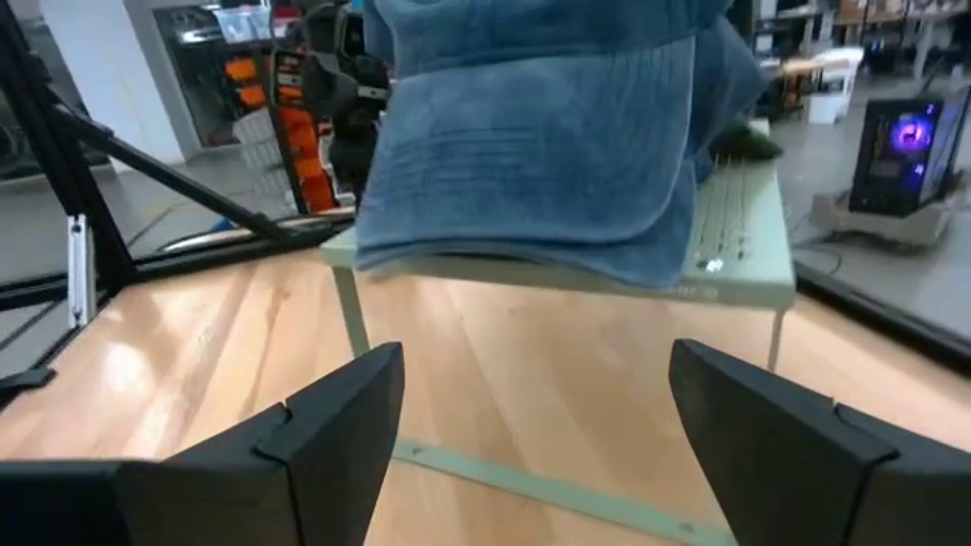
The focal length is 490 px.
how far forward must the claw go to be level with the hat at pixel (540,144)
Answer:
~4.9 in.
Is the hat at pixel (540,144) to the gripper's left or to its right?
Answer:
Right.
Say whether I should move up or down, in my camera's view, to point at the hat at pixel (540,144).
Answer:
Up.
